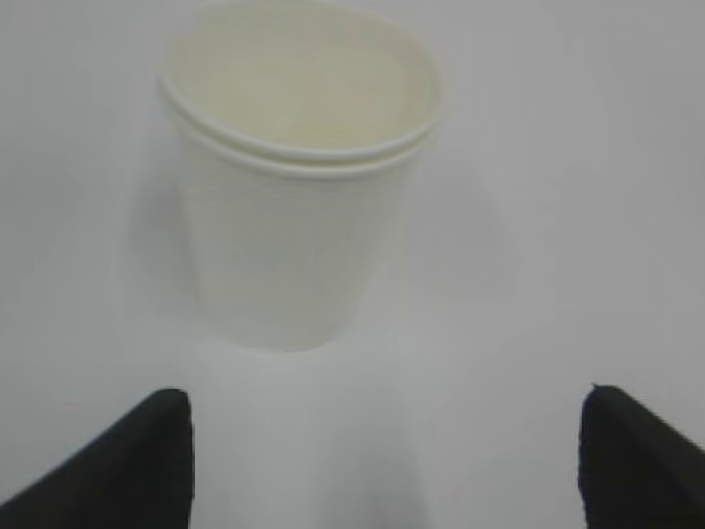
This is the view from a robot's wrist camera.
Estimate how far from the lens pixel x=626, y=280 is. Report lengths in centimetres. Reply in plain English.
Looks like 26.8 centimeters.
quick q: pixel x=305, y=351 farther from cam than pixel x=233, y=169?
Yes
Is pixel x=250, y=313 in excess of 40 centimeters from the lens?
No
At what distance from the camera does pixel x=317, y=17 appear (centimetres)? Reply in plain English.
It's about 20.2 centimeters away.
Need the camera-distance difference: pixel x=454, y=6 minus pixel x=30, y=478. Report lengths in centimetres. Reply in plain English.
22.8 centimeters more distance.
